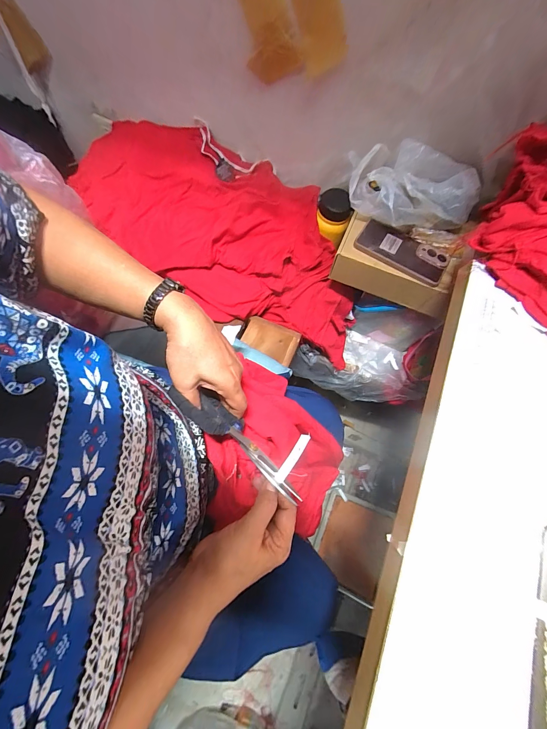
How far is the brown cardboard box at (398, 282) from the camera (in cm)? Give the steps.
Endpoints: (339, 245), (450, 291)
Actual size ≈ 22.7 cm
Size in pixels = sqrt((450 - 339)^2 + (291 - 245)^2) = 120 px
Focal length ≈ 300 px
Depth = focal length * actual size / size in pixels = 300 * 22.7 / 120 = 56.8 cm
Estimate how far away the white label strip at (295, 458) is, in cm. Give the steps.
Endpoints: (309, 434), (278, 482)
Actual size ≈ 6.2 cm
Size in pixels = sqrt((309 - 278)^2 + (482 - 434)^2) = 57 px
Depth = focal length * actual size / size in pixels = 300 * 6.2 / 57 = 32.6 cm
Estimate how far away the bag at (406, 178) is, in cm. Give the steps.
Endpoints: (348, 183), (481, 183)
Actual size ≈ 22.6 cm
Size in pixels = 481 - 348 = 133 px
Depth = focal length * actual size / size in pixels = 300 * 22.6 / 133 = 51.0 cm
